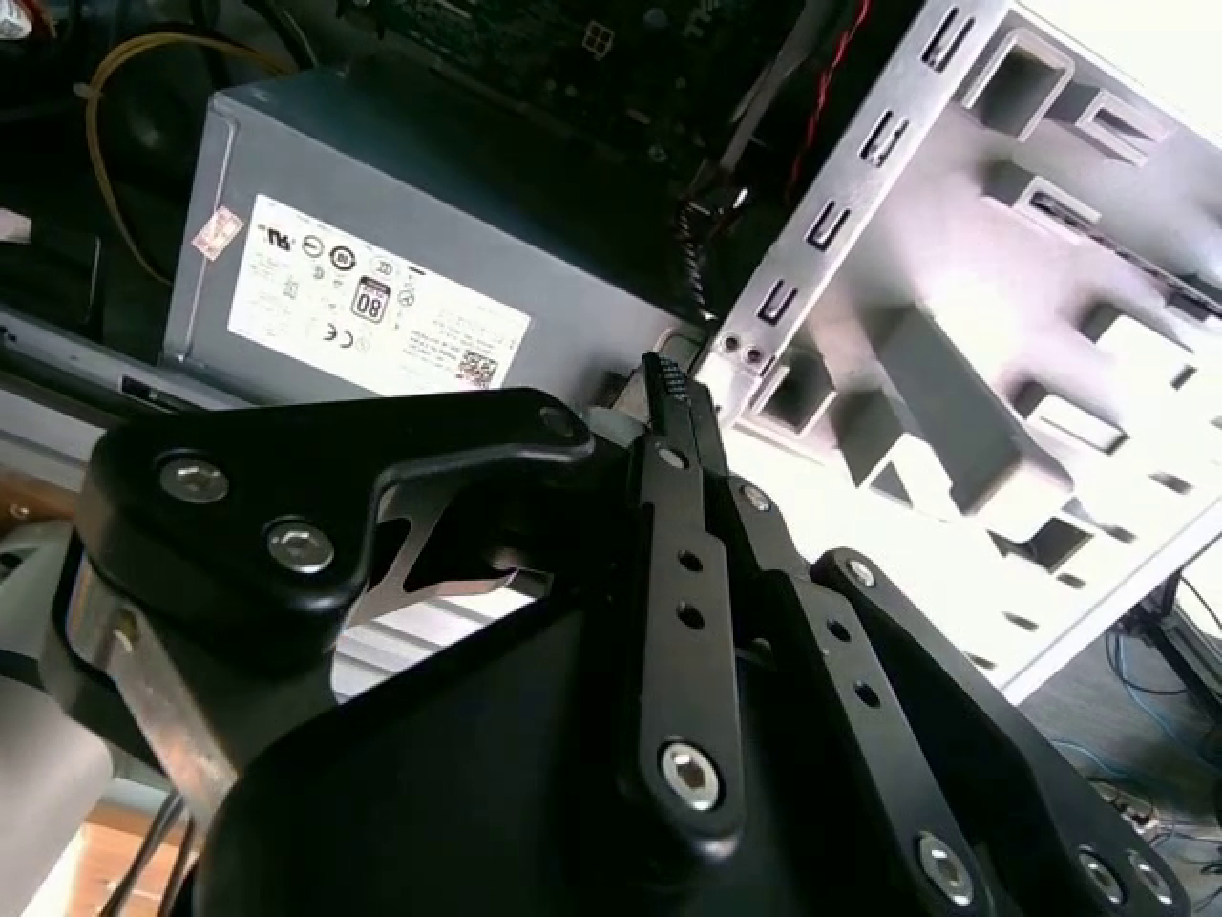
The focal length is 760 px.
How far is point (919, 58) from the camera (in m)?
0.16
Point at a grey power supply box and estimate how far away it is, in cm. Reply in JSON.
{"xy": [396, 237], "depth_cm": 19.9}
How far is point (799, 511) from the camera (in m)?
0.43
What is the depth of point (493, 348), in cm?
21.5
